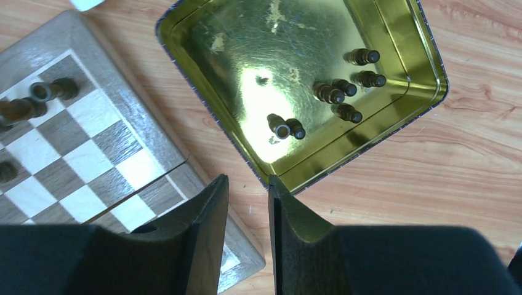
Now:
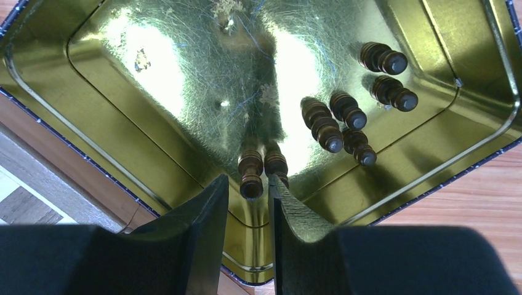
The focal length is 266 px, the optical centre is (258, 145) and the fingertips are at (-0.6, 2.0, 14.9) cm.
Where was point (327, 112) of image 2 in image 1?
[331, 86]
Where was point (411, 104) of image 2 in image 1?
[382, 82]
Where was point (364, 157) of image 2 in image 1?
[354, 116]
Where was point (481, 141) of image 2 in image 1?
[422, 106]
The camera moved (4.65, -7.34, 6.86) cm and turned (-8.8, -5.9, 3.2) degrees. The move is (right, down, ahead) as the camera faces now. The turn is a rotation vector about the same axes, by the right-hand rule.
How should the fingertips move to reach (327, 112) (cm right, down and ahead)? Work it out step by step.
Same point in image 1: (331, 86)
Lens distortion: small
With the camera's turn undone = (331, 86) rotated by (8.8, 5.9, -3.2) degrees = (361, 33)
Disparity in y = 33 - 112 = -79 px
Pixels from centre = 33 - 145 = -112 px
Depth = (focal length · move down - pixels from centre · move ahead) / disparity = (266 · (-7.34) - (-112) · 6.86) / (-79) = (-1952.44 - (-768.32)) / (-79) = -1184.12 / (-79) = 15.0 cm
Right of the camera = (x - centre x) · depth / focal length = (327 - 258) · 15.0 / 266 = 3.9 cm
Down from the camera = (y - centre y) · depth / focal length = (112 - 145) · 15.0 / 266 = -1.9 cm
Offset = (right, down, depth) - fingertips = (3.9, -1.9, 15.0) - (-0.6, 2.0, 14.9) = (4.5, -3.9, 0.1) cm
Between the fingers? no
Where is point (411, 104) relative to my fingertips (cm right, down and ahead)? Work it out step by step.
Same point in image 1: (382, 82)
Lens distortion: small
With the camera's turn undone = (382, 82) rotated by (8.8, 5.9, -3.2) degrees = (420, 23)
Disparity in y = 23 - 104 = -81 px
Pixels from centre = 23 - 145 = -122 px
Depth = (focal length · move down - pixels from centre · move ahead) / disparity = (266 · (-7.34) - (-122) · 6.86) / (-81) = (-1952.44 - (-836.92)) / (-81) = -1115.52 / (-81) = 13.8 cm
Right of the camera = (x - centre x) · depth / focal length = (411 - 258) · 13.8 / 266 = 7.9 cm
Down from the camera = (y - centre y) · depth / focal length = (104 - 145) · 13.8 / 266 = -2.1 cm
Offset = (right, down, depth) - fingertips = (7.9, -2.1, 13.8) - (-0.6, 2.0, 14.9) = (8.5, -4.1, -1.1) cm
Between the fingers? no
